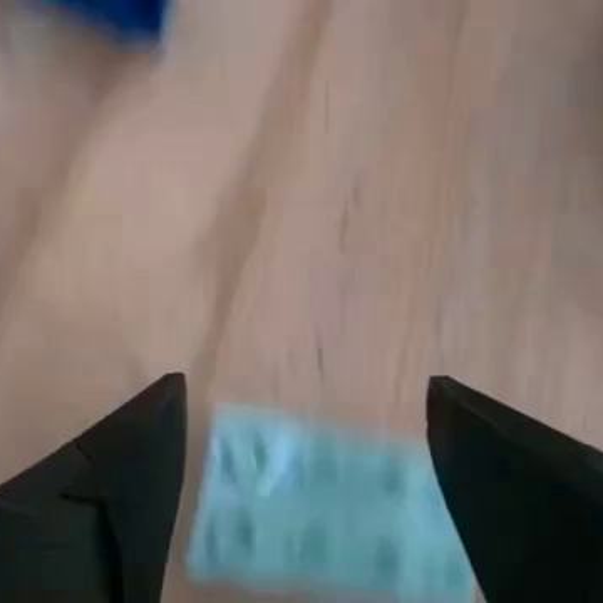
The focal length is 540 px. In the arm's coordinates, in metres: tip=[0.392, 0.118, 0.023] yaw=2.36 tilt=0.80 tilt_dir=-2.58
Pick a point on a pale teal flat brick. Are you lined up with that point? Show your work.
Pale teal flat brick: at (317, 501)
Spot straight below the gripper: (290, 413)
Offset right in the image ≈ 0.006 m
Offset up in the image ≈ -0.019 m
Image right, in the arm's axes = (cos(yaw), sin(yaw)) = (cos(2.36), sin(2.36)) = (-0.710, 0.704)
Image up, in the arm's axes = (-sin(yaw), cos(yaw)) = (-0.704, -0.710)
Move = offset right × image right + offset up × image up = 0.006 × (-0.710, 0.704) + (-0.019) × (-0.704, -0.710) = (0.009, 0.018) m
Goal = tip + move = (0.392, 0.118) + (0.009, 0.018) = (0.401, 0.136) m
Distance to move = √(0.009² + 0.018²) = 0.02012 m
Lined up (within 0.02 m)? 0.02012 ≥ 0.02, so no
